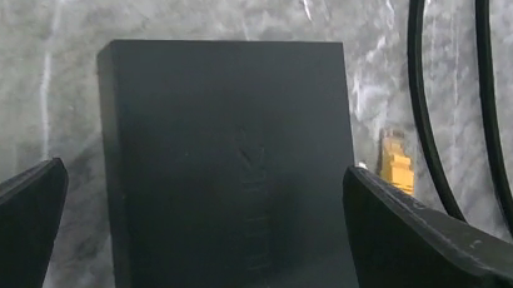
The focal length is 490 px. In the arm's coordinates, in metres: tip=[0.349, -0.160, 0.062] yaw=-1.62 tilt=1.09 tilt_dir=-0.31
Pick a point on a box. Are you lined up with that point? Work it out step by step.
Box: at (230, 228)
Where the gripper would land, going straight down: (175, 178)
Offset right in the image ≈ 0.023 m
Offset up in the image ≈ -0.017 m
Image right, in the arm's axes = (cos(yaw), sin(yaw)) = (cos(-1.62), sin(-1.62)) = (-0.049, -0.999)
Image up, in the arm's axes = (-sin(yaw), cos(yaw)) = (0.999, -0.049)
Move = offset right × image right + offset up × image up = 0.023 × (-0.049, -0.999) + (-0.017) × (0.999, -0.049) = (-0.018, -0.022) m
Goal = tip + move = (0.349, -0.160) + (-0.018, -0.022) = (0.331, -0.182) m
Length of the move = √((-0.018)² + (-0.022)²) = 0.028 m
Lined up (within 0.02 m)? 0.028 ≥ 0.02, so no
